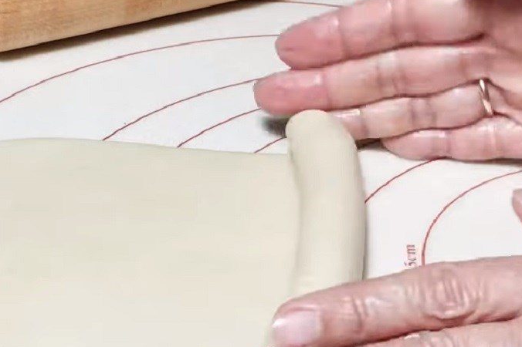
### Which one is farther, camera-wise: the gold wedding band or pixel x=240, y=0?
pixel x=240, y=0

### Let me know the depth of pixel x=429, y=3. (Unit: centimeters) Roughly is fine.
49

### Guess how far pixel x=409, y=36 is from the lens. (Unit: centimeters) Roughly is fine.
50

